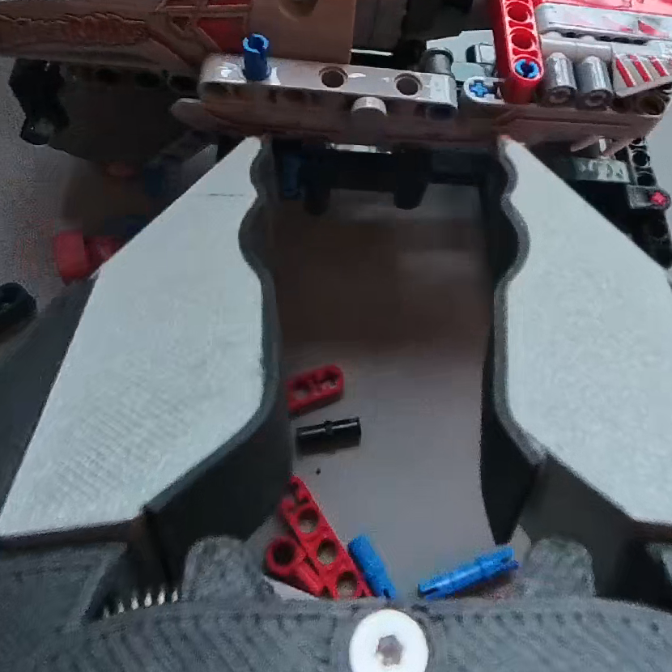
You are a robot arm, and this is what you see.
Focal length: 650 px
Does the point at x=442, y=517 lie farther from the camera than the point at x=10, y=397?
Yes
Does the point at x=657, y=564 lie beyond 30 millimeters of the camera?
Yes
Pick the nearer of the point at x=552, y=665 and the point at x=567, y=159.
point at x=552, y=665
hey which is further back, the point at x=78, y=312 or the point at x=216, y=74
point at x=216, y=74
How far apart are the point at x=567, y=159 and the point at x=657, y=564 in real space, point to point, in millimetres?
114
